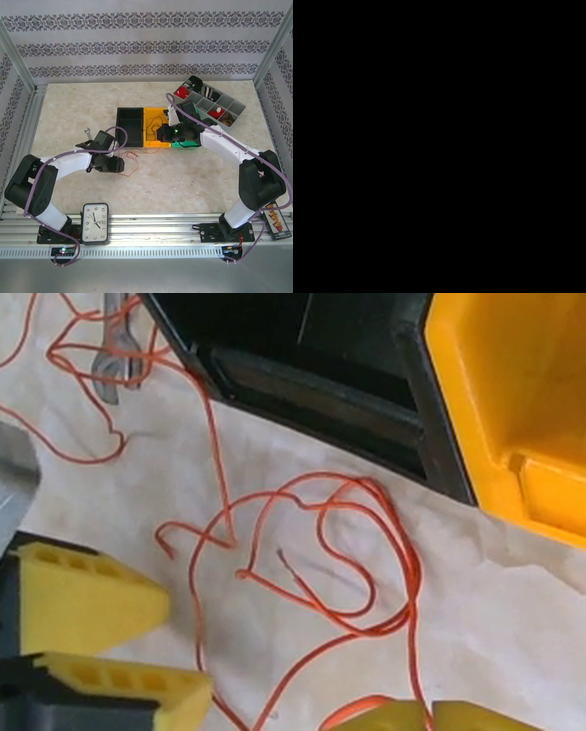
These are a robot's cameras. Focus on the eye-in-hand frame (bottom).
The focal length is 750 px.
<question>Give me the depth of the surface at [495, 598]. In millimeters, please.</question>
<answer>about 230 mm</answer>
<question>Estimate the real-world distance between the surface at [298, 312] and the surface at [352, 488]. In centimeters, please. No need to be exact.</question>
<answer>about 7 cm</answer>
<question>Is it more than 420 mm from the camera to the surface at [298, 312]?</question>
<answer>no</answer>
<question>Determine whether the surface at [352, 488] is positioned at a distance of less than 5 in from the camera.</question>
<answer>no</answer>
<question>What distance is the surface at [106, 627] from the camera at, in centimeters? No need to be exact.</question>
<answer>about 32 cm</answer>
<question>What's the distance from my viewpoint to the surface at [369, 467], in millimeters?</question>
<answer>about 264 mm</answer>
